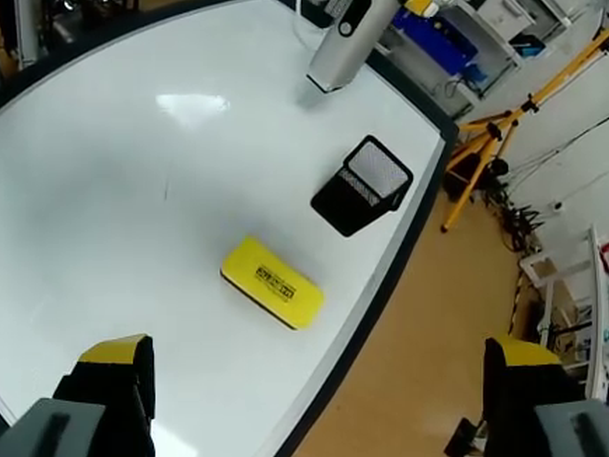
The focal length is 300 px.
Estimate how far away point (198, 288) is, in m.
0.283
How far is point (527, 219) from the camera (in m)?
2.292
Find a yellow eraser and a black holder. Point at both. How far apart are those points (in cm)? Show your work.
Yellow eraser: pixel (251, 267), depth ≈ 29.3 cm
Black holder: pixel (366, 189), depth ≈ 31.7 cm
Gap in the image plane ≈ 14.5 cm
Depth gap = 31.7 - 29.3 = 2.4 cm
Distance = √(gap in the image plane² + depth gap²) = √(14.5² + 2.4²) = 14.7 cm
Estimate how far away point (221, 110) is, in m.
0.391
